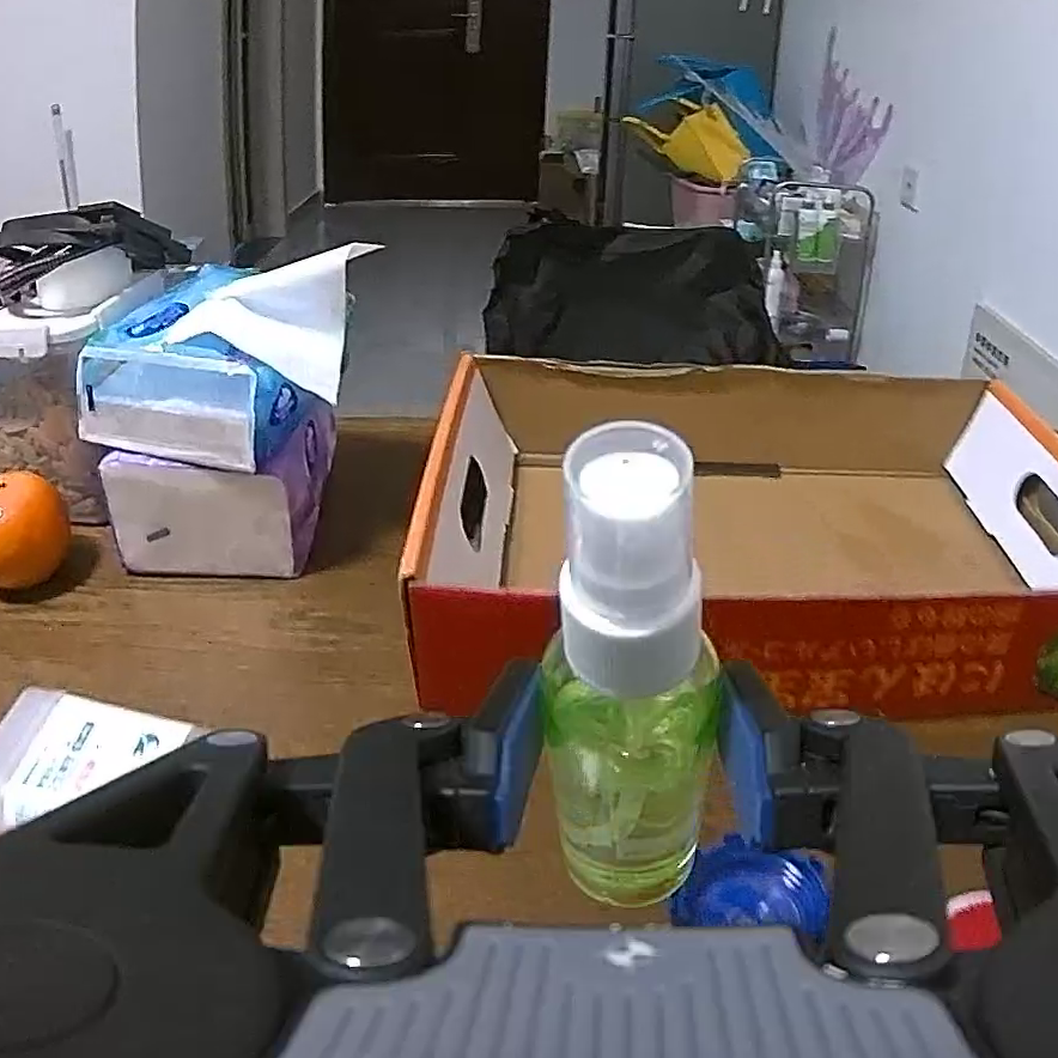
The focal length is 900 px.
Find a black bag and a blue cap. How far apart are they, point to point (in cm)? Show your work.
Black bag: pixel (575, 291), depth ≈ 153.9 cm
Blue cap: pixel (741, 886), depth ≈ 26.6 cm
Gap across the image ≈ 45.4 cm
Depth gap = 153.9 − 26.6 = 127.3 cm
Straight-line distance = √(gap across the image² + depth gap²) = √(45.4² + 127.3²) = 135.2 cm
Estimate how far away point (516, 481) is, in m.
0.522
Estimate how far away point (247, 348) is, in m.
0.384
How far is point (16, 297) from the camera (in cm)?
43.0
